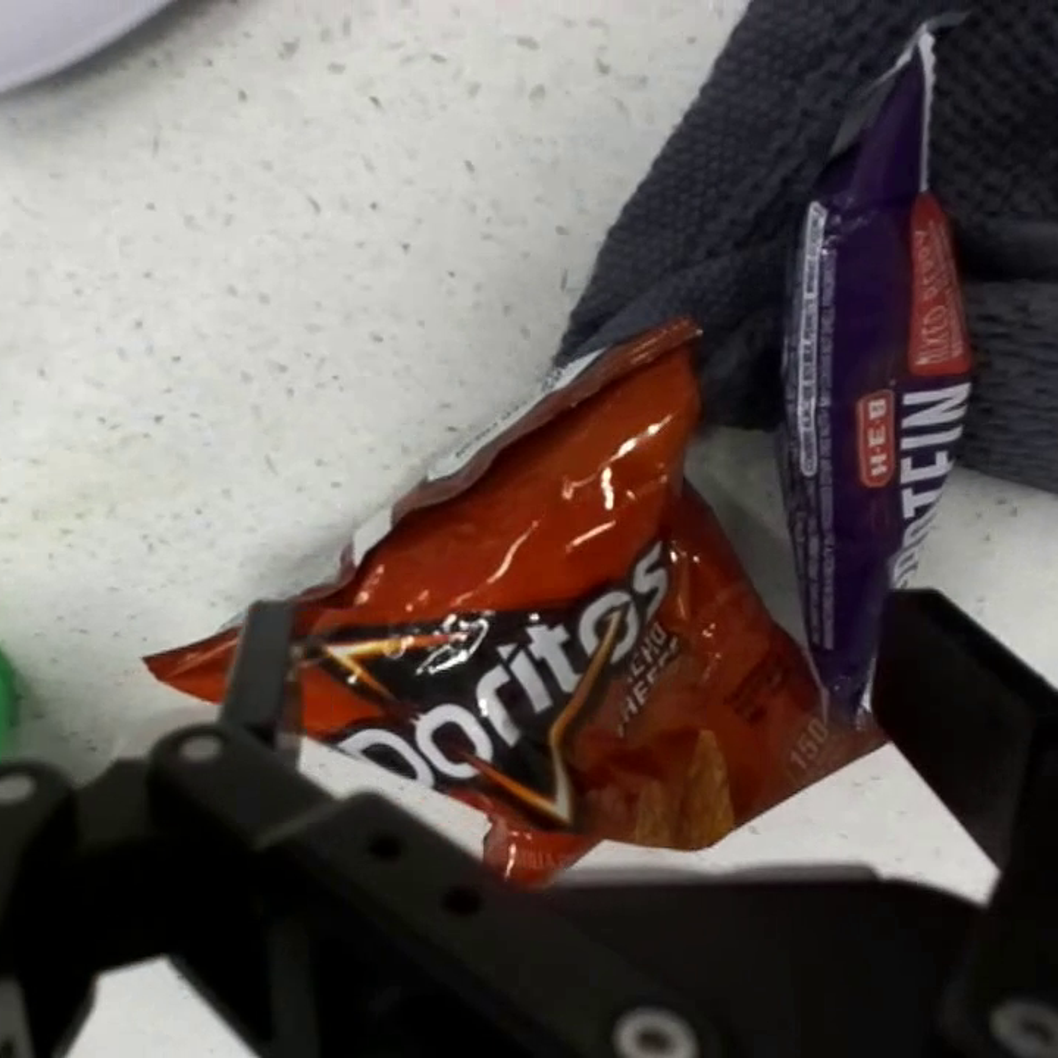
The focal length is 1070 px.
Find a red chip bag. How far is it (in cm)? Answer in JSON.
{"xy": [554, 617], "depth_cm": 20.7}
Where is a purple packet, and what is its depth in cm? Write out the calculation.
Location: (870, 338)
Edges: (782, 366), (970, 371)
Size in pixels = sqrt((970 - 782)**2 + (371 - 366)**2) = 188 px
True size ~ 3.5 cm
Distance from the camera = focal length * true size / size in pixels = 1070 * 3.5 / 188 = 19.9 cm
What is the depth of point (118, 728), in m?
0.318
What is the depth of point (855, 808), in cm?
32.7
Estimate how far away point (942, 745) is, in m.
0.142
